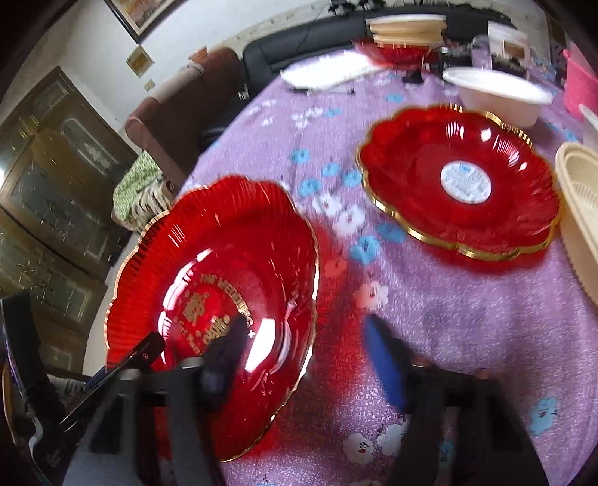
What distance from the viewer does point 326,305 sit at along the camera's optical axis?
0.452ft

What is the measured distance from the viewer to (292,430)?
4.13 inches

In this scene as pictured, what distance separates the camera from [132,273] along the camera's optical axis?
0.16 meters

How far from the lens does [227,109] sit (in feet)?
3.61

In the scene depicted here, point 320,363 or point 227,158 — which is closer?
point 320,363

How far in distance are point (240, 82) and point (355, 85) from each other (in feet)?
4.56

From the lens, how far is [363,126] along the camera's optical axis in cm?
21.0

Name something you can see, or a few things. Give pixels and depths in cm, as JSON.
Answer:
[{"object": "big red plate", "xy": [212, 317], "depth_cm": 16.1}]

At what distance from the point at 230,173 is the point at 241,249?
0.418ft

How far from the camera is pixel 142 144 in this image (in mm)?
886

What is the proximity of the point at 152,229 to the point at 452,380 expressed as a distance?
8.79 inches

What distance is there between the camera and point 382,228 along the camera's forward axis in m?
0.15

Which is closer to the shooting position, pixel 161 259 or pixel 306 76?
pixel 161 259

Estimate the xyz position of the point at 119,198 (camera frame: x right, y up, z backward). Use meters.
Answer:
(-1.709, 0.545, -1.564)

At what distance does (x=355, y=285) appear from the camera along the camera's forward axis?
136 millimetres

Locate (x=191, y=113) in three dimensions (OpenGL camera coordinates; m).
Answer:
(-0.637, 0.812, -0.995)

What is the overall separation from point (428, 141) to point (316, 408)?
0.22 metres

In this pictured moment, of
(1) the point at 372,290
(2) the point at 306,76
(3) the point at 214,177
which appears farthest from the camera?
(2) the point at 306,76
